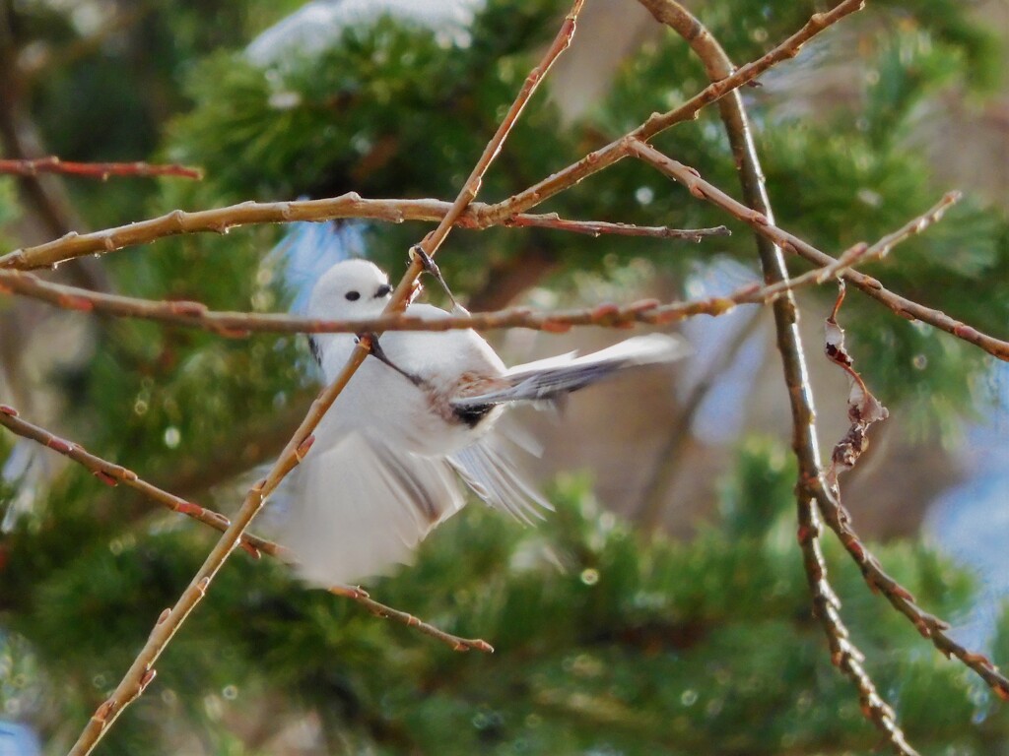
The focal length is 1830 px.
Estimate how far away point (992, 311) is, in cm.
67.9
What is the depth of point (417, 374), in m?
0.554
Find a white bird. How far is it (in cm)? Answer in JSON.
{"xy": [416, 429], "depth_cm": 54.9}
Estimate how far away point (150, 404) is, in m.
0.688
